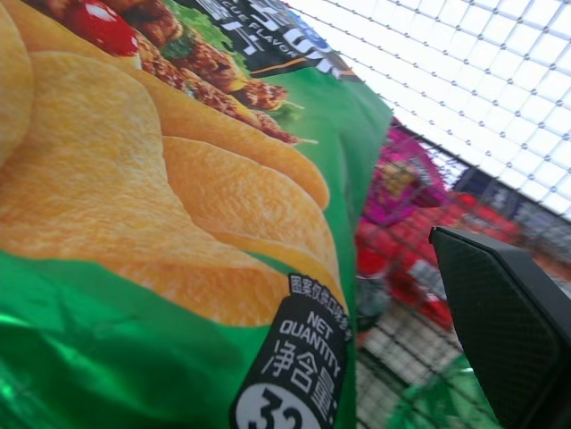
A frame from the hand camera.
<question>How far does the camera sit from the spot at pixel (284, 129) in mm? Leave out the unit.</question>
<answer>128</answer>
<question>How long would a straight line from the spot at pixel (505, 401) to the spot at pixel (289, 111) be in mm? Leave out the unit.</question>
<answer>112</answer>
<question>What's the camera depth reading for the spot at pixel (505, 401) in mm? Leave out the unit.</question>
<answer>70</answer>
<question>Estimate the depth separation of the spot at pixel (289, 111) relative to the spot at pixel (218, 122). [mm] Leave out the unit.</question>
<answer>26</answer>
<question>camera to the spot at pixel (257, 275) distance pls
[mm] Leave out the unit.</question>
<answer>85</answer>
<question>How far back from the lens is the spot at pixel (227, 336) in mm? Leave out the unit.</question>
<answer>74</answer>
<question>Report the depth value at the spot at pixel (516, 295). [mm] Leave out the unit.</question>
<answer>67</answer>
